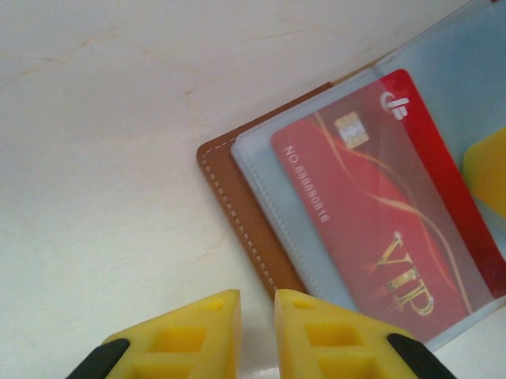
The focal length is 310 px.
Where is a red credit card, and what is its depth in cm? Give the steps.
Pixel: (369, 166)
Opposite edges: (336, 102), (451, 325)
Apparent size = √((451 - 336)² + (325 - 102)²) = 251 px
Physical size ≈ 8.5 cm
Depth = focal length × physical size / apparent size = 310 × 8.5 / 251 = 10.5 cm
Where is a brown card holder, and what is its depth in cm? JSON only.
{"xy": [266, 253], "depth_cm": 10.9}
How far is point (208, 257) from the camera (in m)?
0.112
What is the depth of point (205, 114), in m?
0.115
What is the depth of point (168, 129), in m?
0.114
